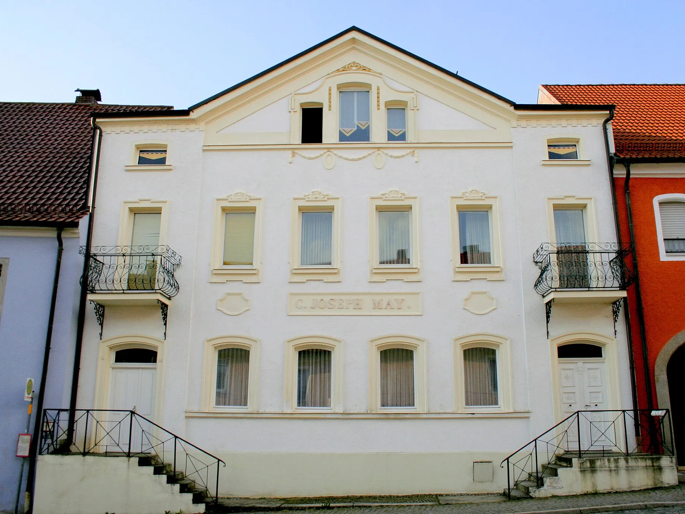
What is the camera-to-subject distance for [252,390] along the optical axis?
46.6 feet

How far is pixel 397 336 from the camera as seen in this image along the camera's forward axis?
14.3 m

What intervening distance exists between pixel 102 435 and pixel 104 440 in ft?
0.38

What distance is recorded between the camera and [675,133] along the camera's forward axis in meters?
16.8

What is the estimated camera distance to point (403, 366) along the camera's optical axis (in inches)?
568

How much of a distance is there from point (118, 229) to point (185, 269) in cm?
198

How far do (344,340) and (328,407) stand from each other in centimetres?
154

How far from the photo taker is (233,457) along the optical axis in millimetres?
13781

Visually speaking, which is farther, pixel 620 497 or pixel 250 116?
pixel 250 116

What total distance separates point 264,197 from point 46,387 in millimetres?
6543

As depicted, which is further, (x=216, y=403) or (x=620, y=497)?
(x=216, y=403)

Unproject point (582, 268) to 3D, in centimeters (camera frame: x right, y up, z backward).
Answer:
(556, -27, -1434)

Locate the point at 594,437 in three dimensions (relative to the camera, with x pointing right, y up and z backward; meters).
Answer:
(5.61, -4.02, -13.77)

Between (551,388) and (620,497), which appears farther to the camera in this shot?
(551,388)

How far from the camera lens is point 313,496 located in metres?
13.4

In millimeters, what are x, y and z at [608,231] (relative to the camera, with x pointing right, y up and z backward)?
(6305, 597, -14656)

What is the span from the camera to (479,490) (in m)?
13.3

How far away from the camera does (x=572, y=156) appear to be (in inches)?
607

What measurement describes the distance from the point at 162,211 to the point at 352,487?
784cm

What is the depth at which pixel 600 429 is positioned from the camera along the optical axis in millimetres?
13794

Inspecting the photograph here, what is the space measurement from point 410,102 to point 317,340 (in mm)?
6429
